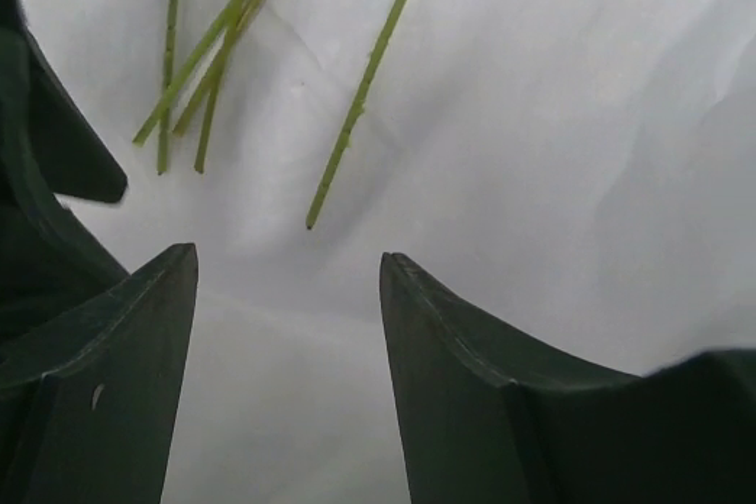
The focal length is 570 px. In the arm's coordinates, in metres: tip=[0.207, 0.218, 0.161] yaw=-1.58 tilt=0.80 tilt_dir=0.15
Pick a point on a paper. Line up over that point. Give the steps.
Paper: pixel (552, 149)
Where the gripper would land: (335, 203)
Offset right in the image: about 0.105 m
Offset up in the image: about 0.029 m
Image right, in the arm's axes = (cos(yaw), sin(yaw)) = (cos(-1.58), sin(-1.58)) = (-0.009, -1.000)
Image up, in the arm's axes = (-sin(yaw), cos(yaw)) = (1.000, -0.009)
Move = offset right * image right + offset up * image up = 0.105 * (-0.009, -1.000) + 0.029 * (1.000, -0.009) = (0.028, -0.105) m
New position = tip + move = (0.207, 0.218) + (0.028, -0.105) = (0.235, 0.113) m
Length of the move = sqrt(0.028^2 + (-0.105)^2) = 0.109 m
Lined up before the move (within 0.02 m)? 0.109 >= 0.02, so no
